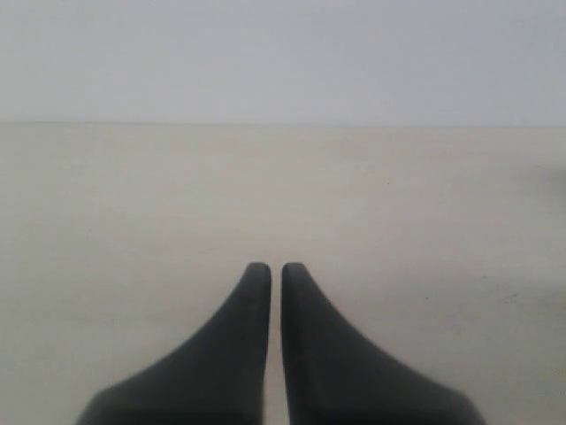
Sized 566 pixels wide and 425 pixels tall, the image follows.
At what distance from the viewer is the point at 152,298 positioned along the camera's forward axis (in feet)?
1.227

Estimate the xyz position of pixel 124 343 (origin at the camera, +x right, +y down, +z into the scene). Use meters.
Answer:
(-0.119, 0.115, 0.334)

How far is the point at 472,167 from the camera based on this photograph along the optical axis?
1.875 ft

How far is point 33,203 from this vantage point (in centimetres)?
49.7

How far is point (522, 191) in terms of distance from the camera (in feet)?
1.715

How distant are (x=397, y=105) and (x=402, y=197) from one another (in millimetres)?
210

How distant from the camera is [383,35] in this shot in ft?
1.991

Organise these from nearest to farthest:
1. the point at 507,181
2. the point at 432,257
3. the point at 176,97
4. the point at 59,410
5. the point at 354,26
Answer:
the point at 59,410 < the point at 432,257 < the point at 507,181 < the point at 354,26 < the point at 176,97

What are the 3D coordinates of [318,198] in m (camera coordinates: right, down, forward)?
(0.044, 0.007, 0.508)

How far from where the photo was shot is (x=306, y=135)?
0.656 meters

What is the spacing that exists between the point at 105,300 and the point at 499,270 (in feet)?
1.155

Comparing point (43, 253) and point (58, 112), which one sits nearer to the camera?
point (43, 253)

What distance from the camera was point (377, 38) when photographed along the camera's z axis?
0.609 metres

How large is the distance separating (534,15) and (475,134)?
17.2 centimetres

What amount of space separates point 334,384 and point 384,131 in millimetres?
643

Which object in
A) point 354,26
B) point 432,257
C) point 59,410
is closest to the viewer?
point 59,410

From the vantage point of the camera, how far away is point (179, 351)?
0.229 ft

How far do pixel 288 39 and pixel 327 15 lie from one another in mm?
61

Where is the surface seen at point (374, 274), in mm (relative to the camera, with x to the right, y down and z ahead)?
(86, 74, 400)

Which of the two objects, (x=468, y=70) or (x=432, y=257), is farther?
(x=468, y=70)

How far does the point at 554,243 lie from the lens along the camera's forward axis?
1.438ft

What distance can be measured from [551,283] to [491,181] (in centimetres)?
17.8
